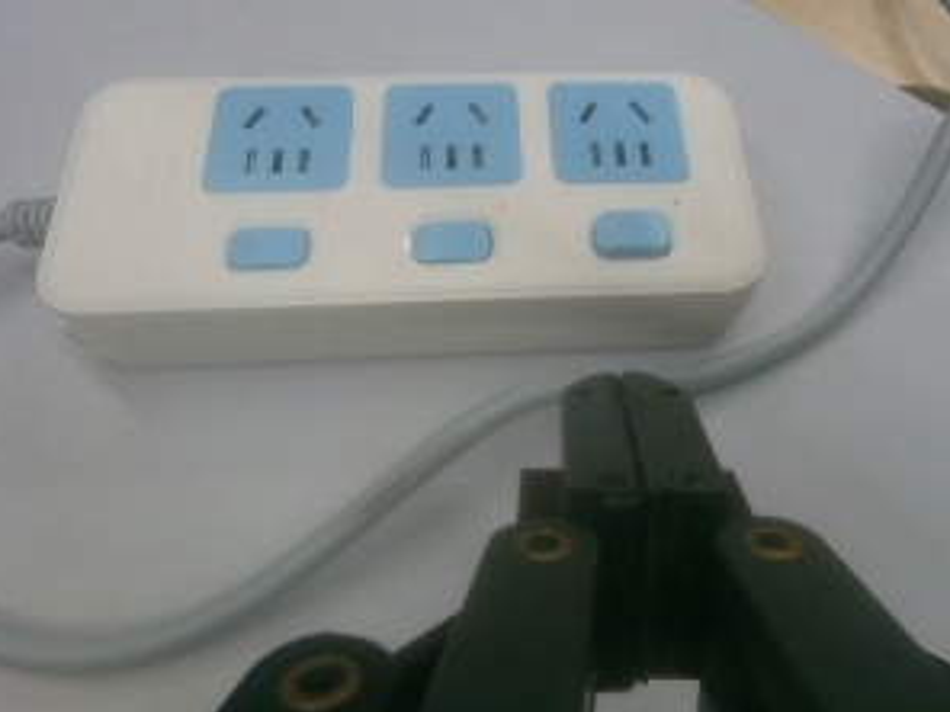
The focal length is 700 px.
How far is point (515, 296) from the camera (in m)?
0.158
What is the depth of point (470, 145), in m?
0.174
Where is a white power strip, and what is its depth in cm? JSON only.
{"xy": [402, 206], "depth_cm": 16.6}
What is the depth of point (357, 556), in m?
0.162
